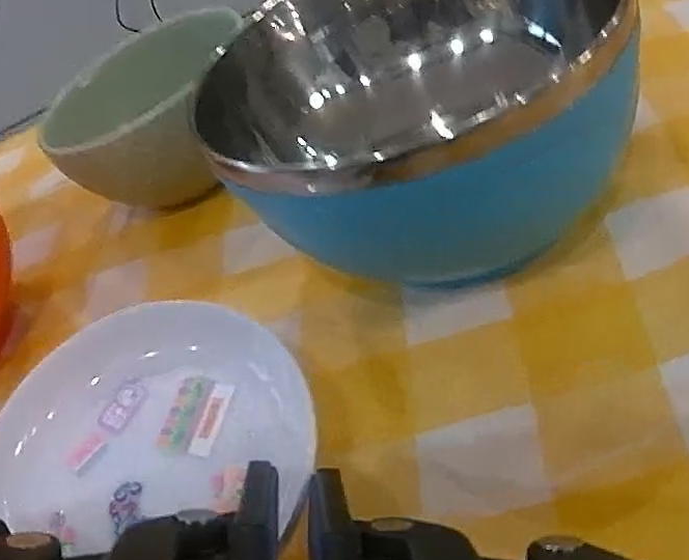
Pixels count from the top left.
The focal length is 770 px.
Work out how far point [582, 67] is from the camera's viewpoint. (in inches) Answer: Approximately 6.1 in
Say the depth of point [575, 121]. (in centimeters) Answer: Approximately 16.3 cm
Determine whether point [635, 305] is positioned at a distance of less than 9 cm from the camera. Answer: No
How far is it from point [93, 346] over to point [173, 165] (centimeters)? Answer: Approximately 10.7 cm
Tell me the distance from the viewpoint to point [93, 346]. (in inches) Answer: Approximately 7.7 in
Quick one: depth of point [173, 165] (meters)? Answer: Approximately 0.284 m
